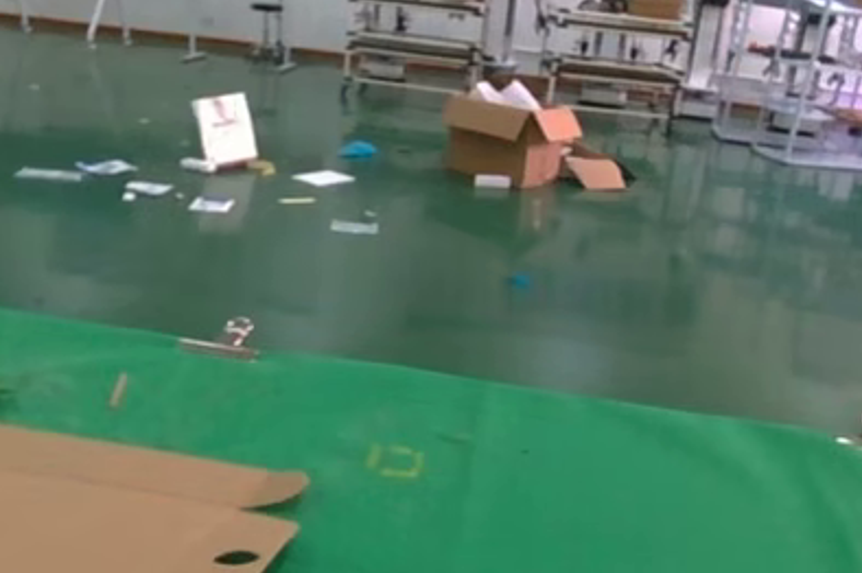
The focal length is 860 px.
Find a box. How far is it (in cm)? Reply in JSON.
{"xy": [495, 138], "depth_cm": 424.6}
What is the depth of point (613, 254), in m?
3.61
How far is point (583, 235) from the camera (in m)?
3.82
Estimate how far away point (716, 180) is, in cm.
493.3
